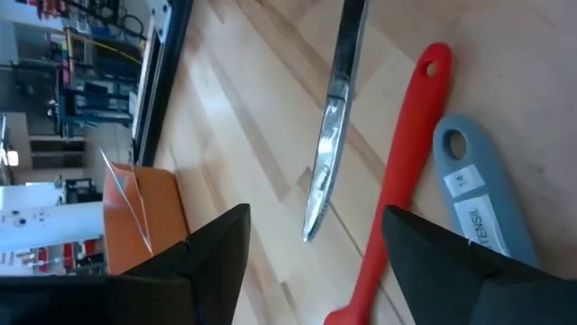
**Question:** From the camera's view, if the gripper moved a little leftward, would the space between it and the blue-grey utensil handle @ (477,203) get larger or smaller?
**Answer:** larger

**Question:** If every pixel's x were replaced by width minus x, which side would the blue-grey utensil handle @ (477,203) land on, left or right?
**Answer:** left

